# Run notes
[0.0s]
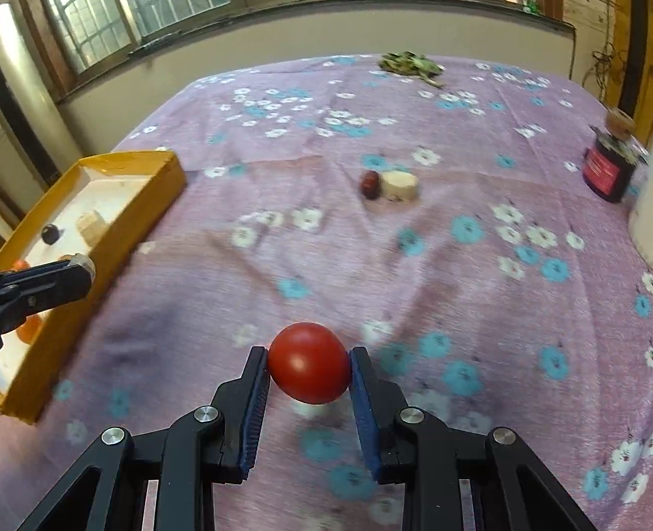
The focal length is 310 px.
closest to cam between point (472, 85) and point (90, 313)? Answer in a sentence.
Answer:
Comparing point (472, 85) and point (90, 313), the smaller distance from the camera belongs to point (90, 313).
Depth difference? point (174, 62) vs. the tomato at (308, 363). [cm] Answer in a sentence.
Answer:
From the camera, point (174, 62) is more distant than the tomato at (308, 363) by 100.2 cm.
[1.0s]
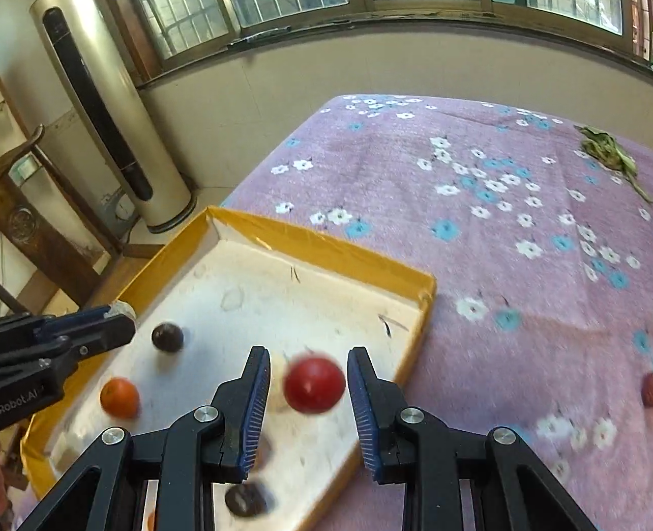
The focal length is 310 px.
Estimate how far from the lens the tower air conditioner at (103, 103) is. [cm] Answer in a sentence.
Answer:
The camera sees the tower air conditioner at (103, 103) at a depth of 113.0 cm.
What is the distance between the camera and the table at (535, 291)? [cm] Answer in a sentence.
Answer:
The range from the camera to the table at (535, 291) is 21.1 cm.
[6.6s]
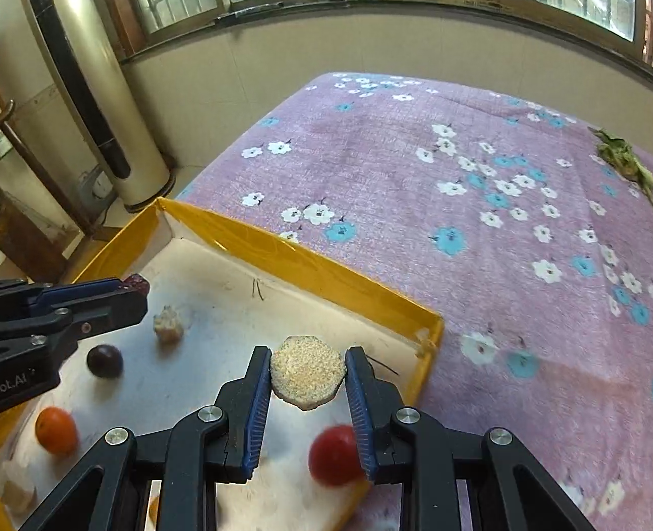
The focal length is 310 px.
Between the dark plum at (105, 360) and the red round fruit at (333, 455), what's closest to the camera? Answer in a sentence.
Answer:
Measured from the camera, the closer of the dark plum at (105, 360) and the red round fruit at (333, 455) is the red round fruit.
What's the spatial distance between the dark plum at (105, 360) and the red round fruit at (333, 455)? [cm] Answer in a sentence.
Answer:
In the real scene, the dark plum at (105, 360) and the red round fruit at (333, 455) are separated by 15.5 cm, point to point.
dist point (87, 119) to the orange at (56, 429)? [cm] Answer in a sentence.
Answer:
distance from point (87, 119) to the orange at (56, 429) is roughly 166.0 cm
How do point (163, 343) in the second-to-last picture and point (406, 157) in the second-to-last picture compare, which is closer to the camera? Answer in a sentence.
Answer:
From the camera's viewpoint, the closer of point (163, 343) in the second-to-last picture and point (406, 157) in the second-to-last picture is point (163, 343) in the second-to-last picture.
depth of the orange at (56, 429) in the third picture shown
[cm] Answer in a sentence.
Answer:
Measured from the camera, the orange at (56, 429) in the third picture shown is 12.2 cm away.
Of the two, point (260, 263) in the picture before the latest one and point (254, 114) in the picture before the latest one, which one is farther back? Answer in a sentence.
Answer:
Of the pair point (260, 263) in the picture before the latest one and point (254, 114) in the picture before the latest one, the one farther out is point (254, 114) in the picture before the latest one.
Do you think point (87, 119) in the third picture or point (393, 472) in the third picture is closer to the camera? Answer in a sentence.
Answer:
In the depth comparison of point (87, 119) in the third picture and point (393, 472) in the third picture, the closer one is point (393, 472) in the third picture.
